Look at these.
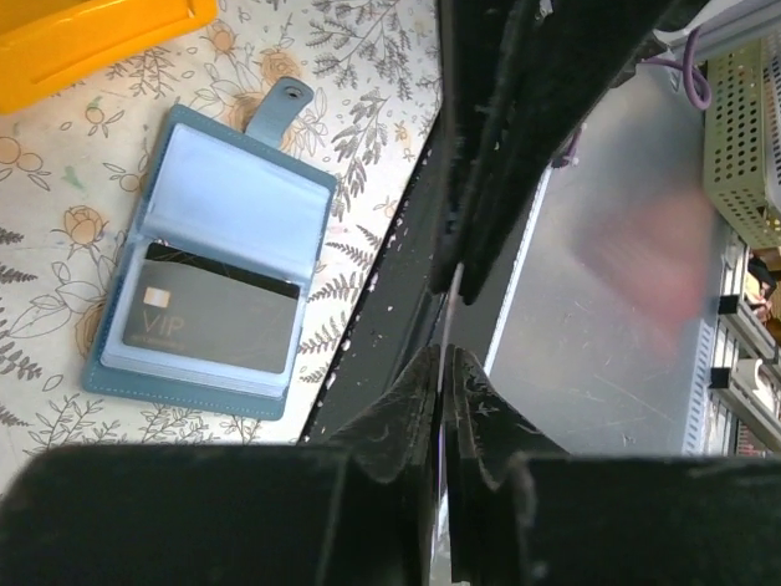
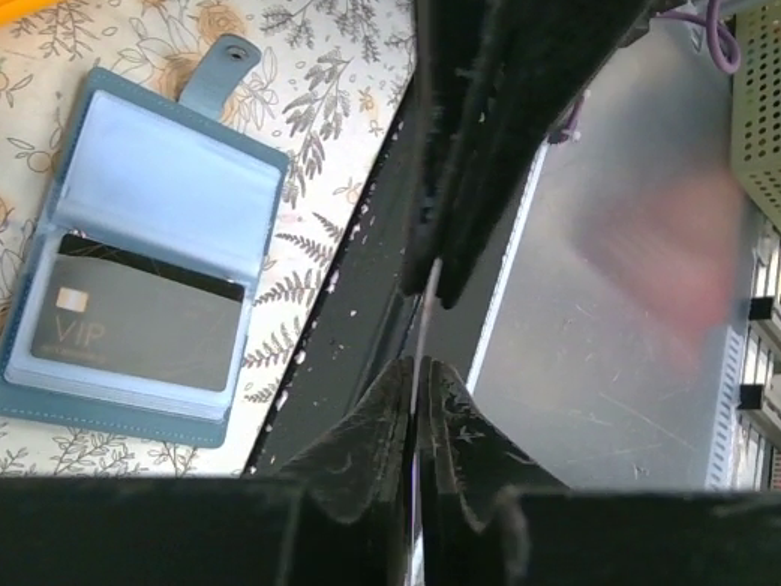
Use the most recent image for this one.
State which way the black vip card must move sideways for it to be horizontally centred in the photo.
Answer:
right
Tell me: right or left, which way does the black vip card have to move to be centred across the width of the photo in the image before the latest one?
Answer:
right
